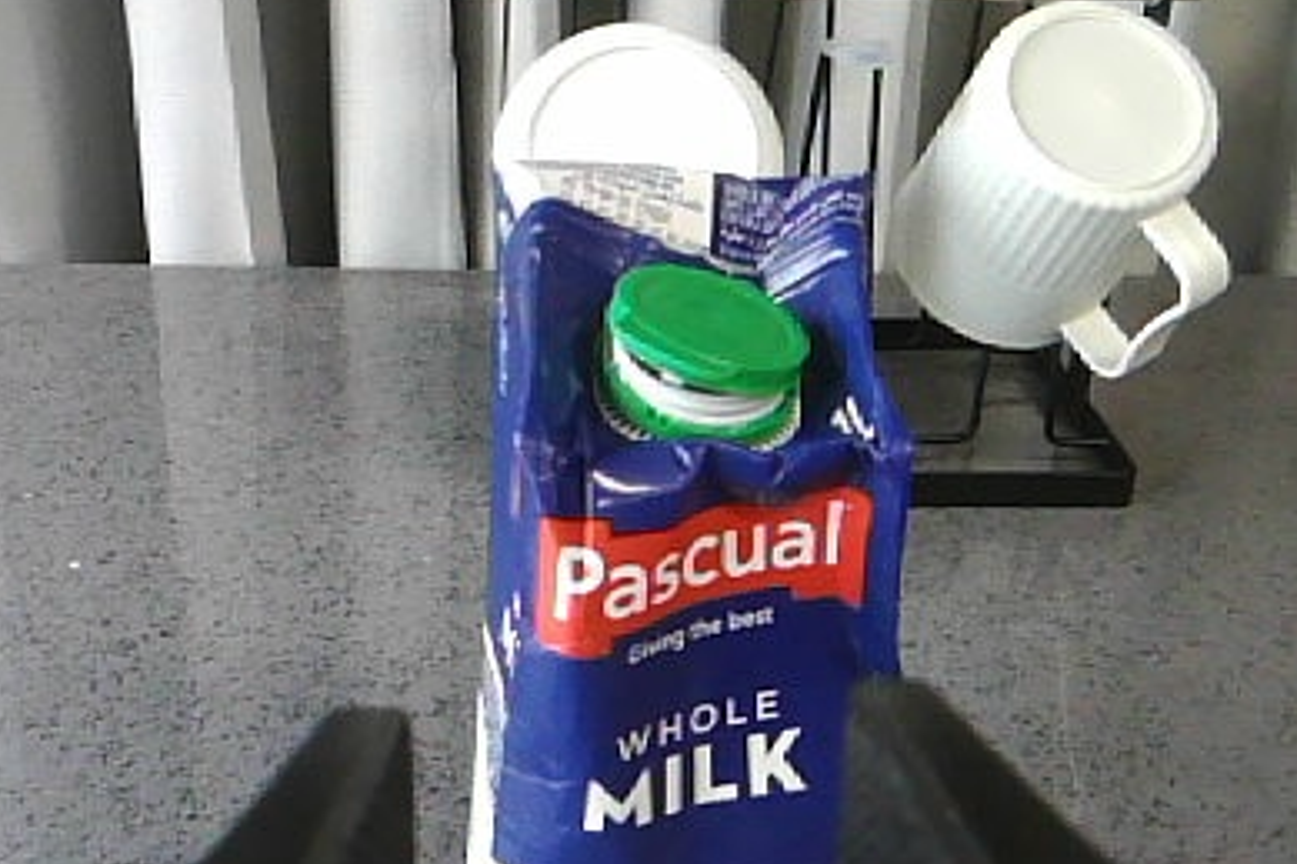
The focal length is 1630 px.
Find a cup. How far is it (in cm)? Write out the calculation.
Position in the image: (1071, 148)
Edge pixels: (993, 345), (1182, 47)
Size in pixels = √((1182 − 993)² + (345 − 47)²) = 353 px
Actual size ≈ 11.6 cm
Depth = focal length × actual size ÷ size in pixels = 1630 × 11.6 ÷ 353 = 53.6 cm
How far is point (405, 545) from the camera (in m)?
0.530
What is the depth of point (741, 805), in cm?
24.7
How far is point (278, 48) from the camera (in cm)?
69.8
